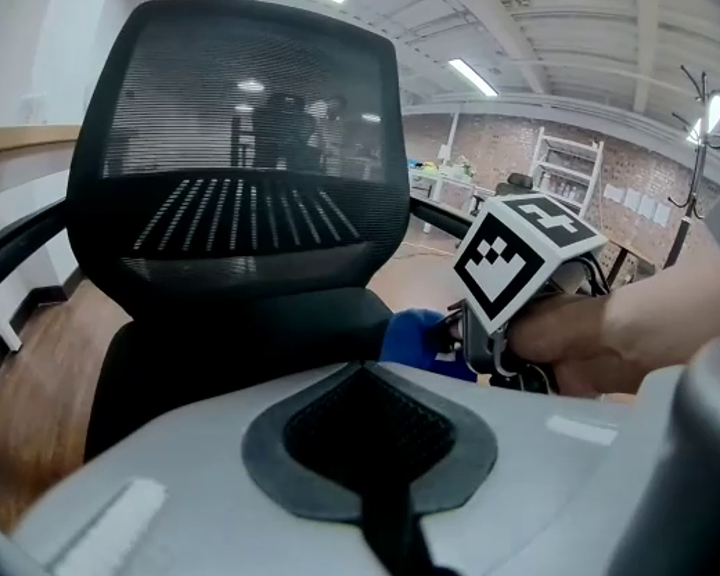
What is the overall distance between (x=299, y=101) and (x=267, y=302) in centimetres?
32.8

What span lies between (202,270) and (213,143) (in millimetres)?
174

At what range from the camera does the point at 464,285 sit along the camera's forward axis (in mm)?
145

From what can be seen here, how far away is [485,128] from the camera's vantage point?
330.0 centimetres

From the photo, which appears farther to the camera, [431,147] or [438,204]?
[431,147]

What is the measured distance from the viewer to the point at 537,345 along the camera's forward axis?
107 mm

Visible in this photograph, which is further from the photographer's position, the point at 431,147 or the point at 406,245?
the point at 431,147

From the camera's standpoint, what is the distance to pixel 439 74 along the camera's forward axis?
104.09 inches

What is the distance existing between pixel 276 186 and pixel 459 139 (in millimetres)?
5389

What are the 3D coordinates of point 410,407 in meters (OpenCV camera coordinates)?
(0.019, 0.045, 0.073)

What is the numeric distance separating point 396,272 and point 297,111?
4.515ft

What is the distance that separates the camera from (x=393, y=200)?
0.320m

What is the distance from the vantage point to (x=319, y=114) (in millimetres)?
240

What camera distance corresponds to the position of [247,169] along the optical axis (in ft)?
0.739

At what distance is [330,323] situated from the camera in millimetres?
349

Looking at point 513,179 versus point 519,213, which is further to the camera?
point 513,179

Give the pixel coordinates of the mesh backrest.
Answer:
(240,150)

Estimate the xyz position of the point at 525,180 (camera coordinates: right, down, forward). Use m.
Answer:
(2.139, -1.310, 2.052)
